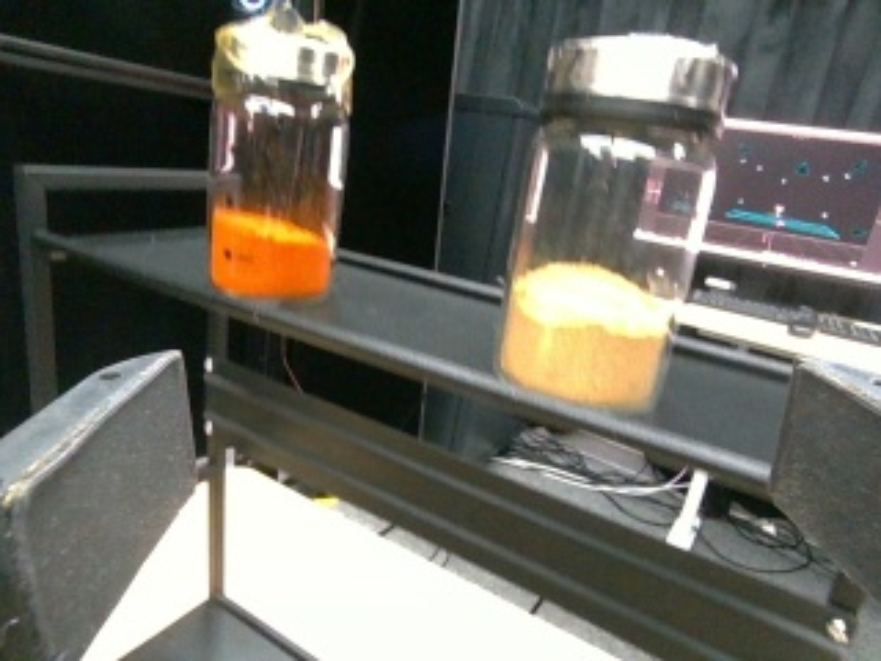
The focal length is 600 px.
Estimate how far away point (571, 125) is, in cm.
17.3
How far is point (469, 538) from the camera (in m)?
0.305
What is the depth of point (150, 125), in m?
1.190
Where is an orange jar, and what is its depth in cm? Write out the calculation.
Pixel: (273, 166)
Edge pixels: (209, 147), (346, 153)
Span in the image = sqrt((346 - 209)^2 + (153 - 147)^2) = 137 px
True span ≈ 5.7 cm
Depth = focal length * true span / span in the image = 600 * 5.7 / 137 = 25.0 cm
